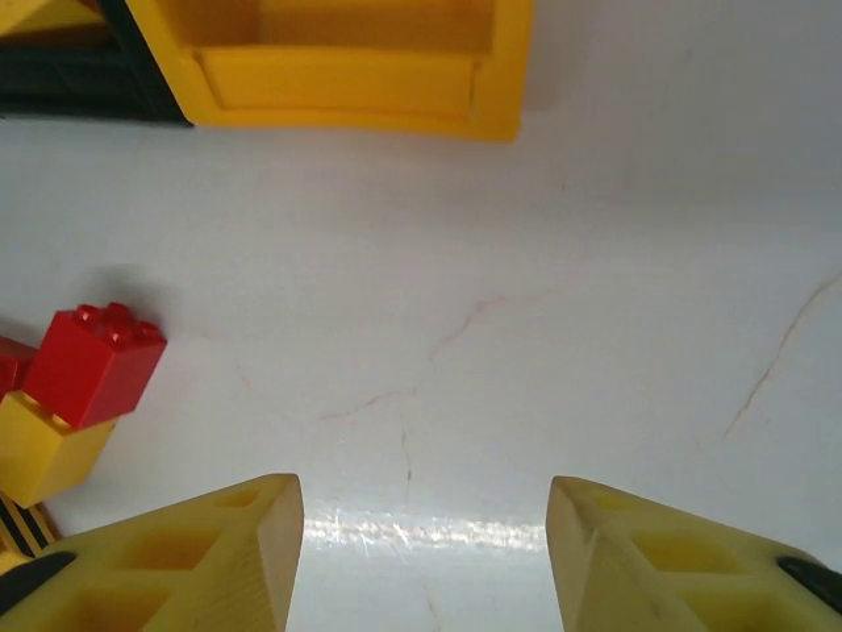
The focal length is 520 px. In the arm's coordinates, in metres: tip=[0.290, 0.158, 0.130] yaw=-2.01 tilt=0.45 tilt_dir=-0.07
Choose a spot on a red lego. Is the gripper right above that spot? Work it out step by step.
Red lego: at (98, 356)
Spot straight below the gripper: (473, 387)
Offset right in the picture ≈ -0.146 m
Offset up in the picture ≈ 0.012 m
Picture right, in the arm's axes = (cos(yaw), sin(yaw)) = (cos(-2.01), sin(-2.01)) = (-0.425, -0.905)
Picture up, in the arm's axes = (-sin(yaw), cos(yaw)) = (0.905, -0.425)
Move = offset right · picture right + offset up · picture up = -0.146 · (-0.425, -0.905) + 0.012 · (0.905, -0.425) = (0.073, 0.127) m
New position = tip + move = (0.290, 0.158) + (0.073, 0.127) = (0.363, 0.285) m
Distance to move = √(0.073² + 0.127²) = 0.146 m
Lined up (within 0.02 m)? 0.146 ≥ 0.02, so no
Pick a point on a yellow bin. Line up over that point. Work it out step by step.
Yellow bin: at (434, 66)
Spot straight below the gripper: (473, 387)
Offset right in the picture ≈ -0.009 m
Offset up in the picture ≈ 0.107 m
Picture right, in the arm's axes = (cos(yaw), sin(yaw)) = (cos(-2.01), sin(-2.01)) = (-0.425, -0.905)
Picture up, in the arm's axes = (-sin(yaw), cos(yaw)) = (0.905, -0.425)
Move = offset right · picture right + offset up · picture up = -0.009 · (-0.425, -0.905) + 0.107 · (0.905, -0.425) = (0.101, -0.037) m
New position = tip + move = (0.290, 0.158) + (0.101, -0.037) = (0.391, 0.121) m
Distance to move = √(0.101² + (-0.037)²) = 0.108 m
Lined up already (within 0.02 m)? 0.108 ≥ 0.02, so no
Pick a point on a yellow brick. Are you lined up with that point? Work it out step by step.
Yellow brick: at (48, 457)
Spot straight below the gripper: (473, 387)
Offset right in the picture ≈ -0.171 m
Offset up in the picture ≈ -0.031 m
Picture right, in the arm's axes = (cos(yaw), sin(yaw)) = (cos(-2.01), sin(-2.01)) = (-0.425, -0.905)
Picture up, in the arm's axes = (-sin(yaw), cos(yaw)) = (0.905, -0.425)
Move = offset right · picture right + offset up · picture up = -0.171 · (-0.425, -0.905) + (-0.031) · (0.905, -0.425) = (0.045, 0.168) m
New position = tip + move = (0.290, 0.158) + (0.045, 0.168) = (0.335, 0.326) m
Distance to move = √(0.045² + 0.168²) = 0.174 m
Lined up (within 0.02 m)? 0.174 ≥ 0.02, so no
